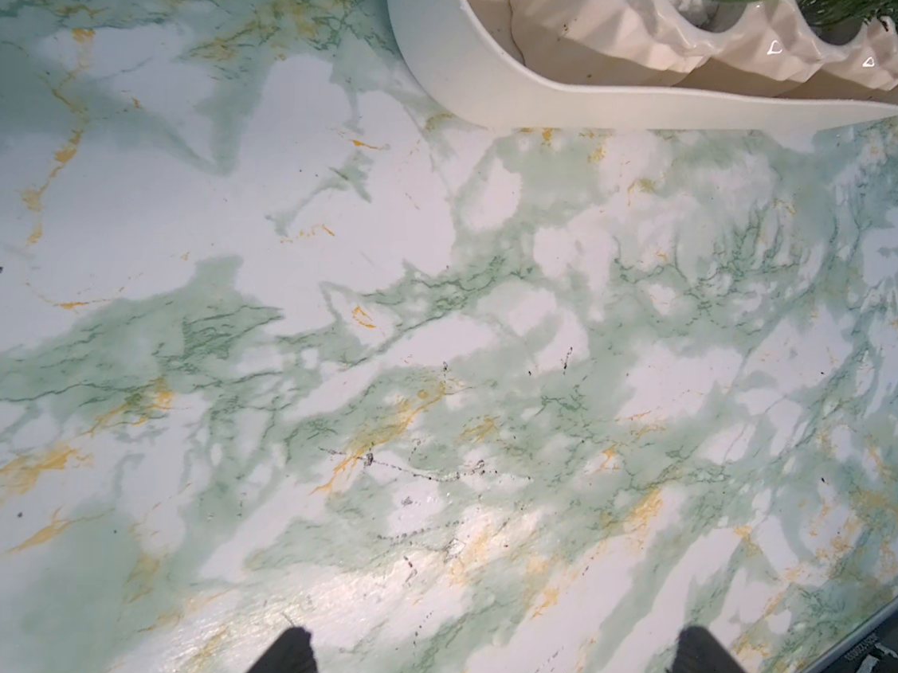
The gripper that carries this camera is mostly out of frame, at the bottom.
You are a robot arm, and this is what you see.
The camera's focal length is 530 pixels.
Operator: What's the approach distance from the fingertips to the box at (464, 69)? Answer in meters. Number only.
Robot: 0.164
